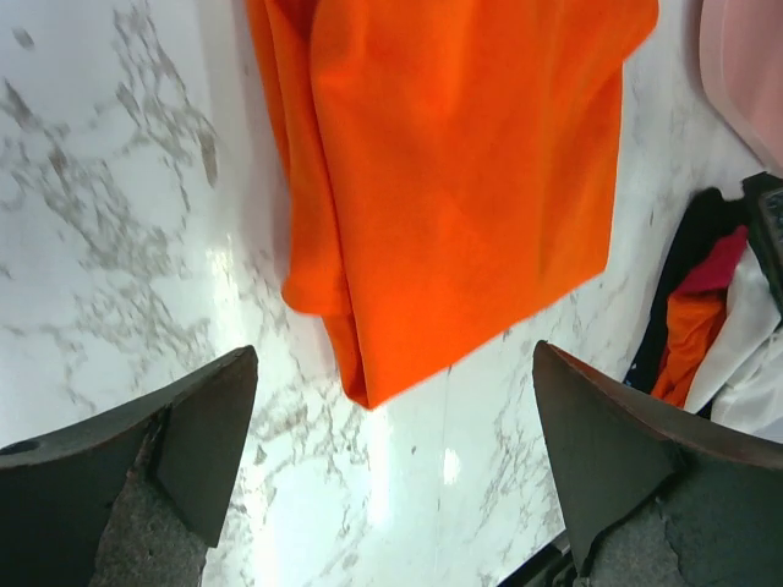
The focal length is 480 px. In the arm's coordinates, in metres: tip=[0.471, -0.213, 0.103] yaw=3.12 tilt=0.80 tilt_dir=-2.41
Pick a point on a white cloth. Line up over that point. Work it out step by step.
White cloth: at (751, 311)
Going straight down, the gripper lands at: (301, 298)
Error right in the picture ~ 0.409 m
Error up in the picture ~ -0.096 m
Picture right, in the arm's axes = (cos(yaw), sin(yaw)) = (cos(3.12), sin(3.12)) = (-1.000, 0.022)
Picture up, in the arm's axes = (-sin(yaw), cos(yaw)) = (-0.022, -1.000)
Move = error right * picture right + error up * picture up = 0.409 * (-1.000, 0.022) + (-0.096) * (-0.022, -1.000) = (-0.407, 0.105) m
Target = tip + move = (0.471, -0.213) + (-0.407, 0.105) = (0.064, -0.108) m
Length of the move = sqrt((-0.407)**2 + 0.105**2) = 0.420 m
Lined up before moving (within 0.02 m)? 0.420 >= 0.02, so no
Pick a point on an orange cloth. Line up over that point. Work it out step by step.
Orange cloth: at (447, 131)
Going straight down, the gripper lands at: (301, 298)
Error right in the picture ~ 0.064 m
Error up in the picture ~ 0.063 m
Picture right, in the arm's axes = (cos(yaw), sin(yaw)) = (cos(3.12), sin(3.12)) = (-1.000, 0.022)
Picture up, in the arm's axes = (-sin(yaw), cos(yaw)) = (-0.022, -1.000)
Move = error right * picture right + error up * picture up = 0.064 * (-1.000, 0.022) + 0.063 * (-0.022, -1.000) = (-0.065, -0.062) m
Target = tip + move = (0.471, -0.213) + (-0.065, -0.062) = (0.406, -0.275) m
Length of the move = sqrt((-0.065)**2 + (-0.062)**2) = 0.090 m
Lined up before moving (within 0.02 m)? 0.090 >= 0.02, so no
